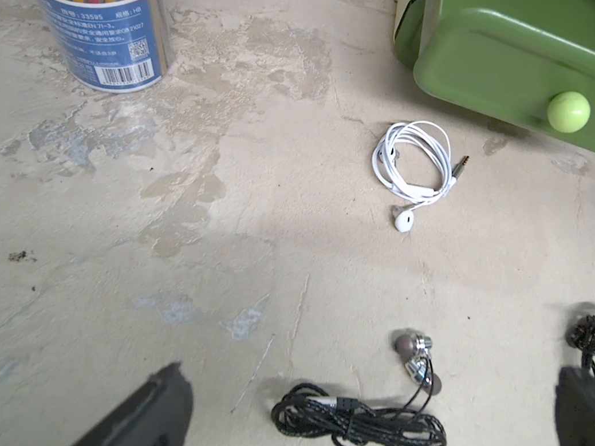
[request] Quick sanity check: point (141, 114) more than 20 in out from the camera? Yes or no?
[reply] no
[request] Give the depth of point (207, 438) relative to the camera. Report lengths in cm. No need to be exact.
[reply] around 22 cm
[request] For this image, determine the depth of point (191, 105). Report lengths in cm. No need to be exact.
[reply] around 29 cm
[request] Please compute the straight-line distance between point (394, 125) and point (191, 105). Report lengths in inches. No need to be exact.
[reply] around 6 in
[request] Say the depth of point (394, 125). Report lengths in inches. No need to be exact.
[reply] around 11 in
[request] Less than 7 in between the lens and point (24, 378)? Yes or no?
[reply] no
